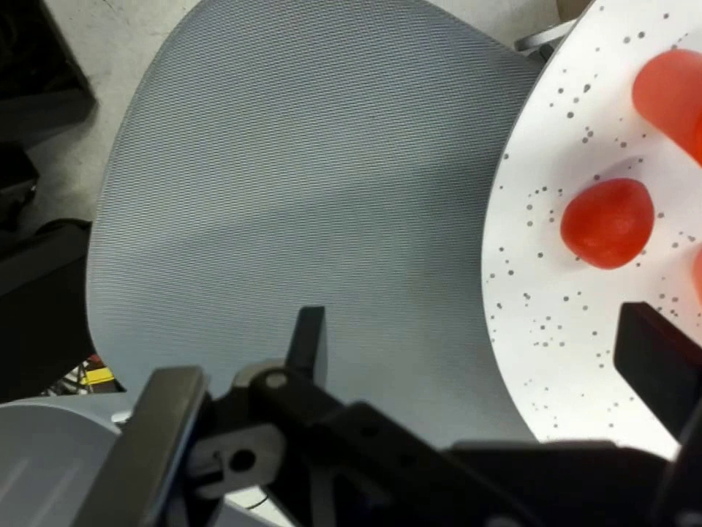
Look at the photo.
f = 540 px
Q1. Pixel (101, 92) is how far from the camera in inches? Round it. Number only.
A1. 37

Q2. Which is further off, pixel (439, 418) or pixel (417, 151)?
A2. pixel (439, 418)

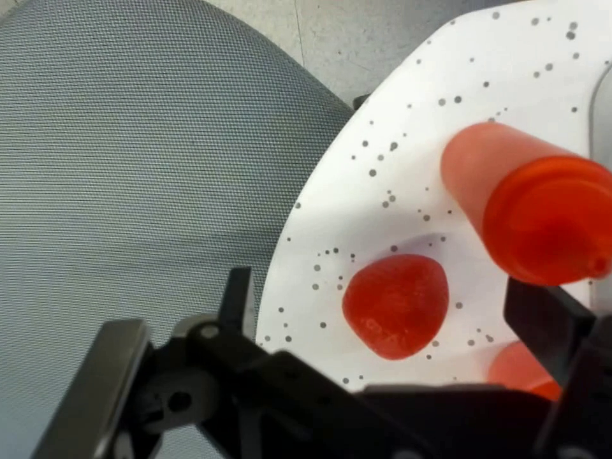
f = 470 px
Q3. Pixel (344, 213) is how far from the camera in inches? Round it. Number only.
A3. 9

Q4. Which is further off, pixel (187, 105) or pixel (401, 224)?
A4. pixel (187, 105)

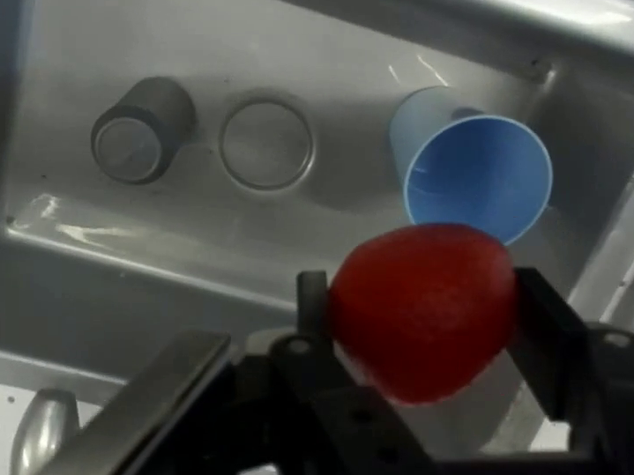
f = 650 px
Q5. Pixel (614, 363) is how far from the camera in inches? Round it. Number only.
A5. 5

Q6. Which is further off, pixel (80, 382) or pixel (548, 94)?
A6. pixel (548, 94)

